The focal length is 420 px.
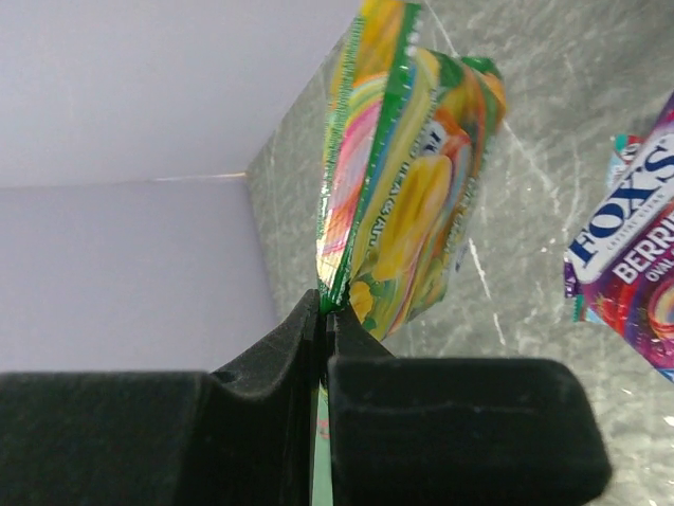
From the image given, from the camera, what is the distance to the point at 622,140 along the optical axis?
0.27 m

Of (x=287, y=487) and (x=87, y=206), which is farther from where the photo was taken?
(x=87, y=206)

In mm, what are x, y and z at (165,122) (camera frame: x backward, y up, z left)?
(-643, 202, 265)

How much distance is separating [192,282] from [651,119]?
733mm

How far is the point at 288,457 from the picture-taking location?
0.204 ft

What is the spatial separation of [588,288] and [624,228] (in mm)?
40

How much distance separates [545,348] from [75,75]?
59.6 cm

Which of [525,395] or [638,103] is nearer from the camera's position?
[525,395]

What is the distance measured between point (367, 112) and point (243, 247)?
0.78m

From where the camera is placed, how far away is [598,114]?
11.52 inches

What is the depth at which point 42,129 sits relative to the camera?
58.3 centimetres

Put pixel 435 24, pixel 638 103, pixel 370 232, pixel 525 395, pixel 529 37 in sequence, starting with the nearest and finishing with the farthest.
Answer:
pixel 525 395, pixel 370 232, pixel 638 103, pixel 529 37, pixel 435 24

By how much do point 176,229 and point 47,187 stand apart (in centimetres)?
22.2

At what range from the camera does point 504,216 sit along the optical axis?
1.208ft

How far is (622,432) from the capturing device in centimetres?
30.5

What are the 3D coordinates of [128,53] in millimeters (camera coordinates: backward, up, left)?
(-488, 235, 246)

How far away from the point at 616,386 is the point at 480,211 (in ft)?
0.59

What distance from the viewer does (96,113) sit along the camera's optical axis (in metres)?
0.58

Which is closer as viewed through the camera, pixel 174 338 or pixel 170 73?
pixel 170 73

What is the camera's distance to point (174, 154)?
2.436 feet

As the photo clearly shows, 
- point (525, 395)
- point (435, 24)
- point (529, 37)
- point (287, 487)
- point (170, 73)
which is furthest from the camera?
point (170, 73)

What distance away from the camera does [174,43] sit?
0.49 meters

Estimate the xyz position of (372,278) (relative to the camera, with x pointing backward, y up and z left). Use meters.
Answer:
(-0.144, -0.009, -0.012)
